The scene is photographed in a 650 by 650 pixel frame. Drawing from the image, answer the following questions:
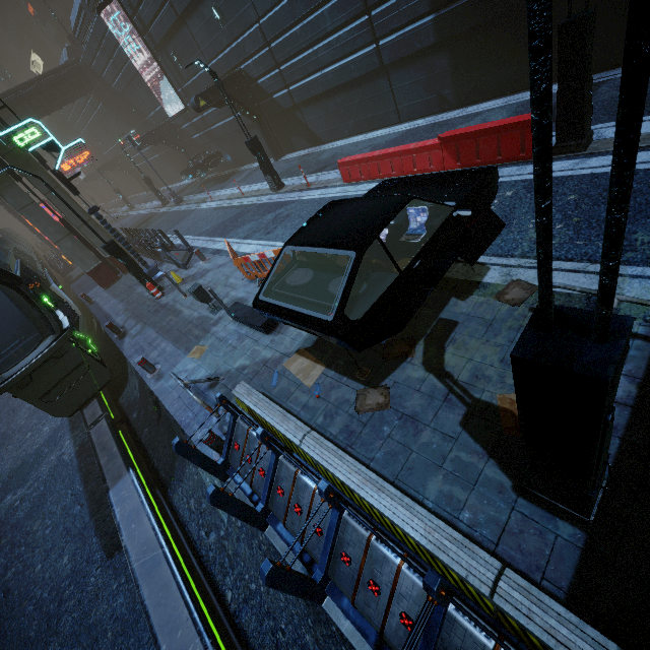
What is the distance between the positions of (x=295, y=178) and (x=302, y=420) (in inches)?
552

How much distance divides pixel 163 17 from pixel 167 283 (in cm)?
1733

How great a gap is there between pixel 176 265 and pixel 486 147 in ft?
41.2

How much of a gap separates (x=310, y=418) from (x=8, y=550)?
30.1 feet

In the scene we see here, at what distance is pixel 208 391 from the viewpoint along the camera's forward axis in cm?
728

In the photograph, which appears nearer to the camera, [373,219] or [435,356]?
[373,219]

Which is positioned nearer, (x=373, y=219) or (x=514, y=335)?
(x=373, y=219)

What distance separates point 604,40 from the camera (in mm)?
9227

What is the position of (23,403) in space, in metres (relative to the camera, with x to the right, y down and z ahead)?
(-13.37, 3.49, 14.43)

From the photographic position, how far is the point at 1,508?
962cm

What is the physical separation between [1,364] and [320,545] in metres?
9.89

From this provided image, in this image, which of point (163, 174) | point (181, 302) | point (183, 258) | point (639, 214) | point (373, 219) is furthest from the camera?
point (163, 174)

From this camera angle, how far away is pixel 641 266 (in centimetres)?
477

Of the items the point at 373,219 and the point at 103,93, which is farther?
the point at 103,93

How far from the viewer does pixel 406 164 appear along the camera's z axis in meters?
10.3

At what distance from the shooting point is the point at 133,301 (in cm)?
1405

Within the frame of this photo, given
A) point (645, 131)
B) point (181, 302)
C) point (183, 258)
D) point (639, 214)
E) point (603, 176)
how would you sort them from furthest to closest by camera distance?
1. point (183, 258)
2. point (181, 302)
3. point (645, 131)
4. point (603, 176)
5. point (639, 214)

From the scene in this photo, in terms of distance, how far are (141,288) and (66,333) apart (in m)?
6.07

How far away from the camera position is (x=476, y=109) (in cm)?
1194

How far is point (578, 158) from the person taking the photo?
7.27 m

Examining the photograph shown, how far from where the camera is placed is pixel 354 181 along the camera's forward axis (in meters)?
12.2

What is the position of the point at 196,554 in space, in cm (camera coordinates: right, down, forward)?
(-231, 412, 585)

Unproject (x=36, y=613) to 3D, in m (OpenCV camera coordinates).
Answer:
(-5.82, 5.82, 6.55)
